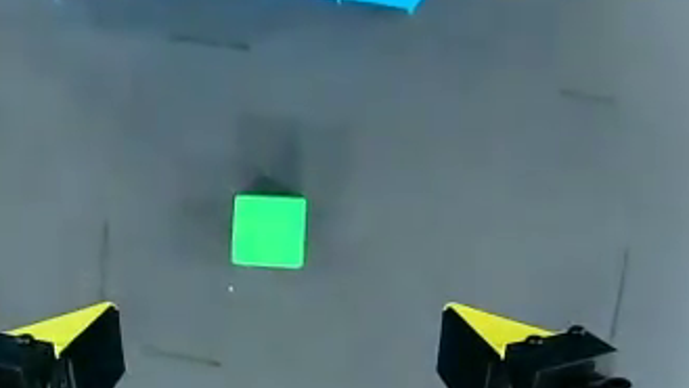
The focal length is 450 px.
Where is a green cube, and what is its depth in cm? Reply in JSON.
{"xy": [267, 221], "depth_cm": 17.8}
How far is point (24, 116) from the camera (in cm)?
20.9
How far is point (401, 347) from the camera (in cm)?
20.2
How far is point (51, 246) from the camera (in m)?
0.20
